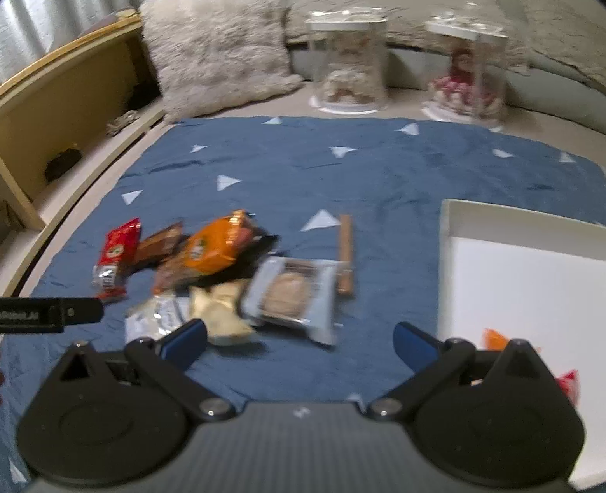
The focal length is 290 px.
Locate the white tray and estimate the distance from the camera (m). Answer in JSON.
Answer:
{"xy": [534, 280], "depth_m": 0.238}

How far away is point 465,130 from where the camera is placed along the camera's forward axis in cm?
43.1

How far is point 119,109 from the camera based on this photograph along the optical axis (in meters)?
0.73

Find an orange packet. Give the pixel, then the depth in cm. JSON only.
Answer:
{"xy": [495, 339], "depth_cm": 19.8}

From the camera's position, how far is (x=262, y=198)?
0.39m

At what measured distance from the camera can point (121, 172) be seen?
496 mm

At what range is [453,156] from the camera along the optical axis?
0.39 m

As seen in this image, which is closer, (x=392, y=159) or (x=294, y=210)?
(x=294, y=210)

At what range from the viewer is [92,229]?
1.233 ft

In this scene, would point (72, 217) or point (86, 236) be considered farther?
point (72, 217)

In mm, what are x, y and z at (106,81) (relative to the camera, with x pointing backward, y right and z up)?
(-647, -621, 533)

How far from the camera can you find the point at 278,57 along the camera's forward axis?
0.62 metres

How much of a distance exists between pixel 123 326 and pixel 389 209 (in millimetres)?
338

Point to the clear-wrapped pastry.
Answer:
(293, 298)

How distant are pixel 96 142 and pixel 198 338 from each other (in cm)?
79.7

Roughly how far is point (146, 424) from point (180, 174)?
18.15 inches

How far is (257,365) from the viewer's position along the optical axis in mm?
236

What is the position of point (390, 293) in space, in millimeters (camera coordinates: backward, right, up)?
(-269, 85, -45)

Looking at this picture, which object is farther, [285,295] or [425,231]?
[425,231]

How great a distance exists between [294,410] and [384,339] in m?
0.20

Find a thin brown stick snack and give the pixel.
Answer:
(346, 253)
